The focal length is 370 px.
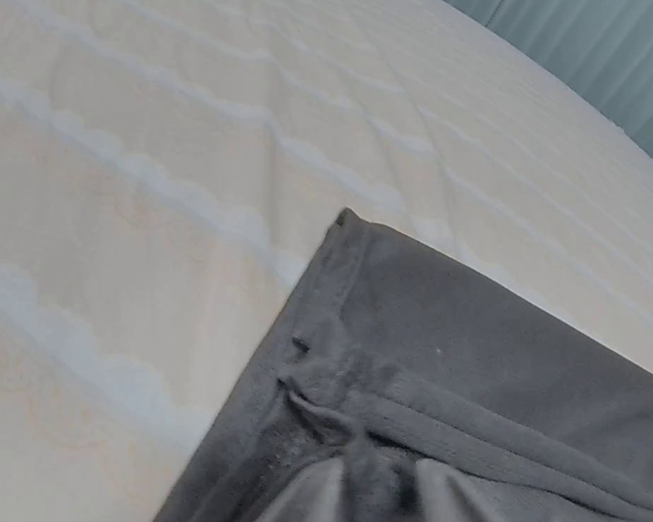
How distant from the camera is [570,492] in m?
0.112

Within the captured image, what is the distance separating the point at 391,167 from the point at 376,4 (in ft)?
1.740

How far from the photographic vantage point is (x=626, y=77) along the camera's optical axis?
1083 millimetres

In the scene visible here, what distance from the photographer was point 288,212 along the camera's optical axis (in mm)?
176

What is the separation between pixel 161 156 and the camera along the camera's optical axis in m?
0.170

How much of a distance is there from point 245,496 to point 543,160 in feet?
1.385

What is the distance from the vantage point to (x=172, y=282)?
5.20 inches

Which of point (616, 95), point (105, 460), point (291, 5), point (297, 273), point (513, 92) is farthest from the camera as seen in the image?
point (616, 95)

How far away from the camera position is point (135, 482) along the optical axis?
0.293 ft

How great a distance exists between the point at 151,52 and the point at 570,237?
0.360 m

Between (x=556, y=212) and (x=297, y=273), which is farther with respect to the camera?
(x=556, y=212)

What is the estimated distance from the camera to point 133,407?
10.2 cm

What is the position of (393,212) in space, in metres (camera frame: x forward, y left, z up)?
(0.203, -0.037, 0.028)

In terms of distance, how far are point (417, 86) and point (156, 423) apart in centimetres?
36.9

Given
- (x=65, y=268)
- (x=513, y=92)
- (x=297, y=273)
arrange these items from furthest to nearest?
1. (x=513, y=92)
2. (x=297, y=273)
3. (x=65, y=268)

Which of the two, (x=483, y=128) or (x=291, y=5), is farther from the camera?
(x=291, y=5)

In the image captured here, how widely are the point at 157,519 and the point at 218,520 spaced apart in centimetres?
1.8

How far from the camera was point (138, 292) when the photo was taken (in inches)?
4.93

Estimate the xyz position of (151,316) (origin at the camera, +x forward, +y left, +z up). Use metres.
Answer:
(0.122, 0.061, -0.019)

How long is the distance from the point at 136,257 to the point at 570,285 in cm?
26.4

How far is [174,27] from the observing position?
10.41 inches

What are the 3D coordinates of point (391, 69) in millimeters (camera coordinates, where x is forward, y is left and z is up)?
(354, -63, 201)

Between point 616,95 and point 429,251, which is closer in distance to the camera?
point 429,251
